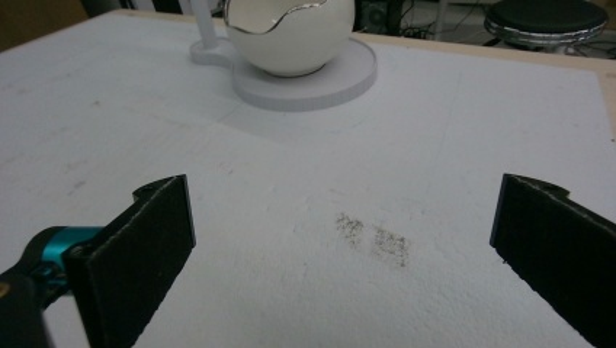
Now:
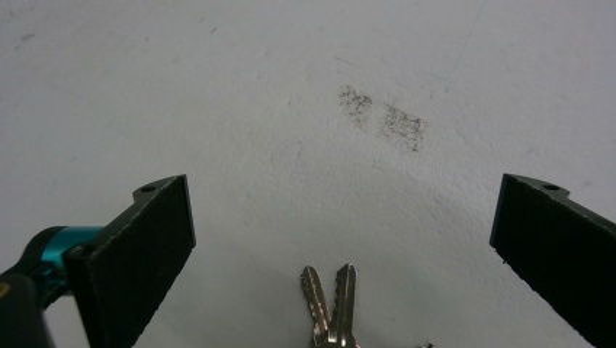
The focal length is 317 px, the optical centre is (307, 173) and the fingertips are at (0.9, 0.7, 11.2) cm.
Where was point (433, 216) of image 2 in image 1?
[426, 325]
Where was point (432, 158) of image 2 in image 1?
[418, 272]
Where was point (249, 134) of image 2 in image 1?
[261, 258]
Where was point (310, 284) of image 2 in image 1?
out of view
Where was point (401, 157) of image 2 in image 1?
[392, 272]
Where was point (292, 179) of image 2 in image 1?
[300, 297]
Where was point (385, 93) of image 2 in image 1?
[373, 217]
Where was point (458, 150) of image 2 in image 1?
[439, 263]
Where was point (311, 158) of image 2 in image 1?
[316, 278]
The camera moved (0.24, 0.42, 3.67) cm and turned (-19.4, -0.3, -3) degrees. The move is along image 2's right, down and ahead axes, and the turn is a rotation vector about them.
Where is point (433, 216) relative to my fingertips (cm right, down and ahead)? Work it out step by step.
Match in image 1: (426, 325)
Lens distortion: small
Corrected for the turn = (426, 325) rotated by (19.4, 0.3, 3) degrees = (412, 213)
Shift in x = 412 - 433 = -21 px
Pixels from centre = 412 - 307 = 105 px
Depth = (focal length * move right - pixels from centre * move ahead) / shift = (317 * 0.24 - 105 * 3.67) / (-21) = (76.08 - 385.35) / (-21) = -309.27 / (-21) = 14.7 cm
Right of the camera = (x - centre x) * depth / focal length = (433 - 307) * 14.7 / 317 = 5.8 cm
Down from the camera = (y - centre y) * depth / focal length = (216 - 173) * 14.7 / 317 = 2.0 cm
Offset = (right, down, depth) - fingertips = (5.8, 2.0, 14.7) - (0.9, 0.7, 11.2) = (4.9, 1.3, 3.5) cm
Between the fingers? no
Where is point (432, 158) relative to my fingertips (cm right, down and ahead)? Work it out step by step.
Match in image 1: (418, 272)
Lens distortion: small
Corrected for the turn = (418, 272) rotated by (19.4, 0.3, 3) degrees = (412, 167)
Shift in x = 412 - 432 = -20 px
Pixels from centre = 412 - 307 = 105 px
Depth = (focal length * move right - pixels from centre * move ahead) / shift = (317 * 0.24 - 105 * 3.67) / (-20) = (76.08 - 385.35) / (-20) = -309.27 / (-20) = 15.5 cm
Right of the camera = (x - centre x) * depth / focal length = (432 - 307) * 15.5 / 317 = 6.1 cm
Down from the camera = (y - centre y) * depth / focal length = (158 - 173) * 15.5 / 317 = -0.7 cm
Offset = (right, down, depth) - fingertips = (6.1, -0.7, 15.5) - (0.9, 0.7, 11.2) = (5.2, -1.4, 4.3) cm
Between the fingers? no
